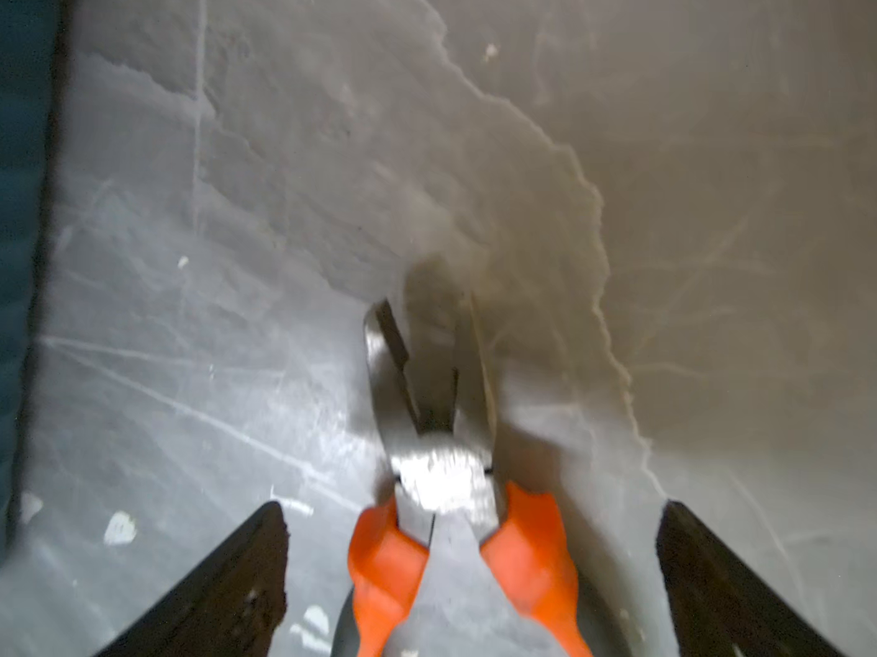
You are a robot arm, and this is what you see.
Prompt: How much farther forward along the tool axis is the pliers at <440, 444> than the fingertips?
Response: 1.1 cm.

